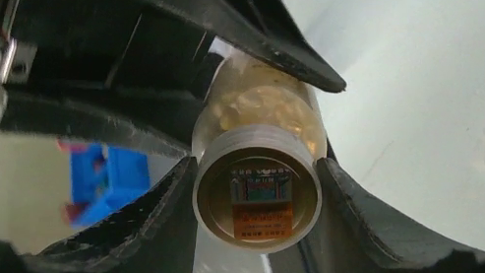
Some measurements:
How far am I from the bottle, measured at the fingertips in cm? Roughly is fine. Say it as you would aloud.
Three centimetres
